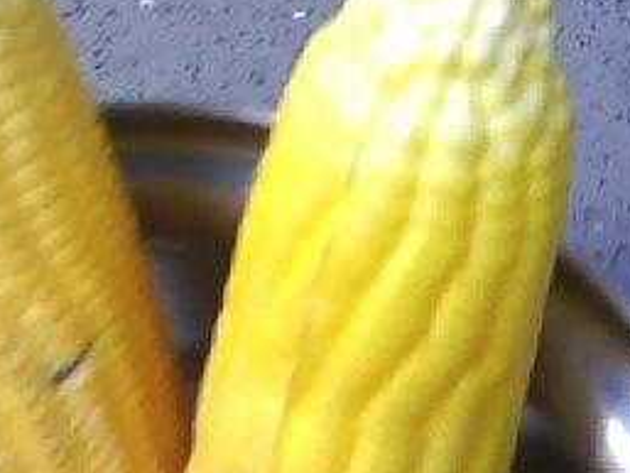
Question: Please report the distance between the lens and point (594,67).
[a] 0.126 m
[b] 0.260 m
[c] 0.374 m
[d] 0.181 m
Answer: [c]

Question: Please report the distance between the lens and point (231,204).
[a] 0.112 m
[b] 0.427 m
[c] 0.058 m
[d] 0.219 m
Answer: [d]

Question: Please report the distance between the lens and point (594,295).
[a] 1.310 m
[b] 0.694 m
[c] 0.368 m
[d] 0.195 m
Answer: [d]

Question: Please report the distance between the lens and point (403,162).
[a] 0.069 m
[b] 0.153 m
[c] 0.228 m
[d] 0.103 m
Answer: [b]

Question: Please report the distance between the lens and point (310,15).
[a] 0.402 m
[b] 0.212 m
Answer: [a]

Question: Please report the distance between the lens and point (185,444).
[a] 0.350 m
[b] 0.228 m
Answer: [b]

